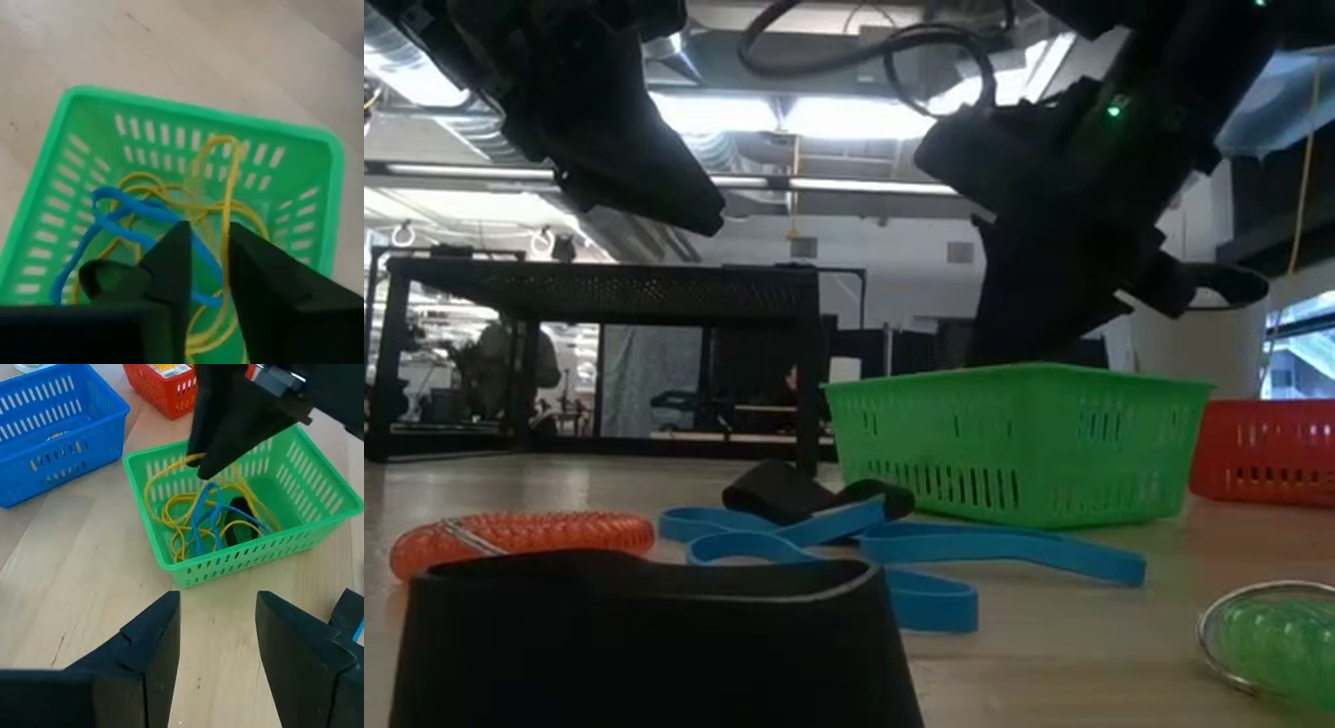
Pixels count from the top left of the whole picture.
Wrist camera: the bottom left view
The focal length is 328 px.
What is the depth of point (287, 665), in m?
0.08
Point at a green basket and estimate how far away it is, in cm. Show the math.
Location: (266, 546)
Edge pixels: (143, 525), (332, 466)
Span in the image = sqrt((332 - 143)**2 + (525 - 466)**2) = 198 px
Actual span ~ 14.7 cm
Depth = focal length * actual span / span in the image = 328 * 14.7 / 198 = 24.4 cm
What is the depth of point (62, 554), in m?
0.27
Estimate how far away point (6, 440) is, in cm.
34.4
